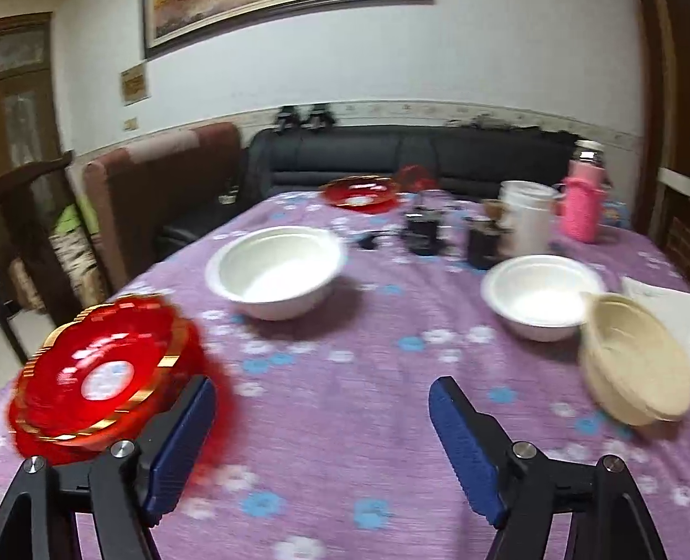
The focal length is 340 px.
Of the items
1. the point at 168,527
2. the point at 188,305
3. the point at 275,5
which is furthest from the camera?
the point at 275,5

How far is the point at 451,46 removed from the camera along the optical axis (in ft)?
4.432

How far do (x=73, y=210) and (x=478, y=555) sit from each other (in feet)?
3.469

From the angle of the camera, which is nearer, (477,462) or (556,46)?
(477,462)

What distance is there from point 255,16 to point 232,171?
3.177ft

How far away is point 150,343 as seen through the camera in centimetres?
24.7

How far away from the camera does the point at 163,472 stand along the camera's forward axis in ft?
0.206

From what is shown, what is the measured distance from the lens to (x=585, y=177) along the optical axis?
473mm

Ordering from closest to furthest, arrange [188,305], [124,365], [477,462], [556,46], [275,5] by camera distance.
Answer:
1. [477,462]
2. [124,365]
3. [188,305]
4. [556,46]
5. [275,5]

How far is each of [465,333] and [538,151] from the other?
4.571 ft

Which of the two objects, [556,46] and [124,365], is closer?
[124,365]

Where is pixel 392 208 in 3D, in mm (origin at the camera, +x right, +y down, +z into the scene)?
(95, -144, 667)

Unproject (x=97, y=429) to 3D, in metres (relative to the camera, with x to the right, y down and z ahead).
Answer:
(-0.145, 0.089, 0.147)

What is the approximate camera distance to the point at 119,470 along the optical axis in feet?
0.184

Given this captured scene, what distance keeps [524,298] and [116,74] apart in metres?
2.957

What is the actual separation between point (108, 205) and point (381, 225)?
113.9 centimetres

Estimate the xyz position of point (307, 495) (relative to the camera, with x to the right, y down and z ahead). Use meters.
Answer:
(-0.022, 0.140, 0.189)

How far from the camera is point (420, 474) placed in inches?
7.85

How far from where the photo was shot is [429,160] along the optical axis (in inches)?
56.25

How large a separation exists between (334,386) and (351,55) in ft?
5.807

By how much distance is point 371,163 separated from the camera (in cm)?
150.0

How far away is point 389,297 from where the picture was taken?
1.287 ft

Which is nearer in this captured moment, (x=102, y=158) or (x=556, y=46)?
(x=102, y=158)
